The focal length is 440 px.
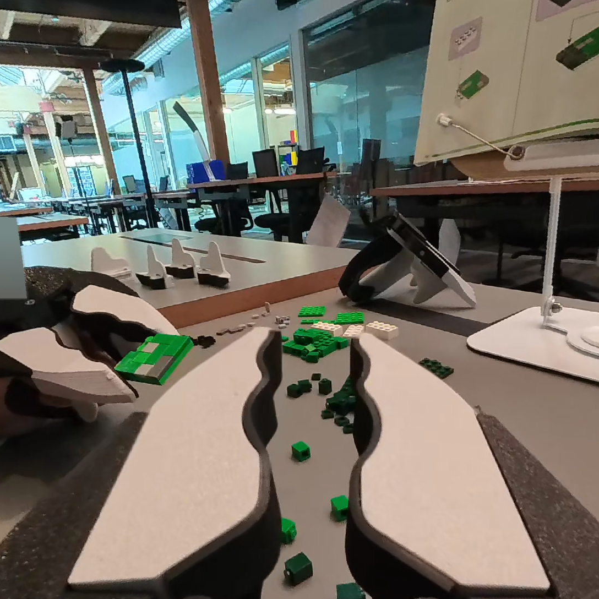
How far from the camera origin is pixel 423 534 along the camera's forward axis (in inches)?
2.50

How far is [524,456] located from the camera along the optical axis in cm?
7.9

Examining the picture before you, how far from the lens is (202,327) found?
1.838 feet

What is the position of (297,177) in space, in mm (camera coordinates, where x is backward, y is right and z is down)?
(-3424, -14, -849)

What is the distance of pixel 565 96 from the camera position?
0.353 meters

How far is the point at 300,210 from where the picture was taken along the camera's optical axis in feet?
12.240

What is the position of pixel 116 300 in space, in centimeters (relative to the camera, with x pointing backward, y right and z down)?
(-29.2, -11.7, 0.4)

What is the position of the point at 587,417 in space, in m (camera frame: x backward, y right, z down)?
(-0.284, 0.194, 0.081)

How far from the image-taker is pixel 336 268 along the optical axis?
0.696 metres

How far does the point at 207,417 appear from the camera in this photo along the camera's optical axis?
9.0 cm

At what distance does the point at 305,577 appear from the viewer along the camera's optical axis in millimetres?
178

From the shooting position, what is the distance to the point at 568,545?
61 mm
